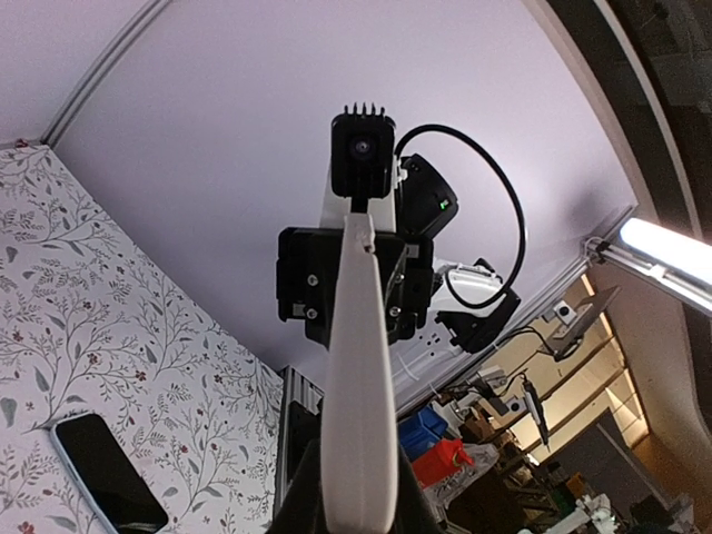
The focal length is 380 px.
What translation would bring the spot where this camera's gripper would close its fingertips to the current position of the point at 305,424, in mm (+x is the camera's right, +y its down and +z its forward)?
(-90, 257, 580)

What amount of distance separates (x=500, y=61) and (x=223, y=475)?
2.842 feet

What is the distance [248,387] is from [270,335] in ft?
0.543

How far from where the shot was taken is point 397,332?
0.224m

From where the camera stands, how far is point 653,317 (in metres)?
3.170

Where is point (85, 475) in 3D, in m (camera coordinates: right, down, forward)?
(-0.262, 0.210, 0.268)

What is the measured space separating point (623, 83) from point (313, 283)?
8.858 feet

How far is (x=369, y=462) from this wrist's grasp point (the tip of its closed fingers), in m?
0.038

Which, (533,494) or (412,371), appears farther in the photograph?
(533,494)

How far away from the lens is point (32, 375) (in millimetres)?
298

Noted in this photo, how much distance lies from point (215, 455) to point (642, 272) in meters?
0.823

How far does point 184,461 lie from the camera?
404 mm

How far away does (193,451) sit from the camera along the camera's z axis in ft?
1.410

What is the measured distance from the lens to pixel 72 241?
0.494 m

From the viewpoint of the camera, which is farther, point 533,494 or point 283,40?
point 533,494

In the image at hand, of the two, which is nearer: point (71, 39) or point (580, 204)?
point (71, 39)

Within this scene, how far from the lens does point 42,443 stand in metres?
0.258

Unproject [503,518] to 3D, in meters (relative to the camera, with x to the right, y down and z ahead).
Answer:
(1.253, 2.137, 2.489)

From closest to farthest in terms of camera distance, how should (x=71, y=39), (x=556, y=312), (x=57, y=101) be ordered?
1. (x=71, y=39)
2. (x=57, y=101)
3. (x=556, y=312)

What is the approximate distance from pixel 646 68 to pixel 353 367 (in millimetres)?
2336

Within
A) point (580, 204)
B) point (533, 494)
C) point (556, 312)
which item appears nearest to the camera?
point (580, 204)

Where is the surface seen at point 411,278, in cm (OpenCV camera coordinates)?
(3.7, 1.1, 23.6)

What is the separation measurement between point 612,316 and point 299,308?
516.9cm

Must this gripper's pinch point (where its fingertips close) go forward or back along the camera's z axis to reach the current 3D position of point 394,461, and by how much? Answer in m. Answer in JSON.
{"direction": "back", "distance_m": 0.033}

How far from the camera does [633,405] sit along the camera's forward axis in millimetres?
4626

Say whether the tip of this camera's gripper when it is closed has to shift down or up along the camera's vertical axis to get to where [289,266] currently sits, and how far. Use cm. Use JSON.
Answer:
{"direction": "up", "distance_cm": 4.9}

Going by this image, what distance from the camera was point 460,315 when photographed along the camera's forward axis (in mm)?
573
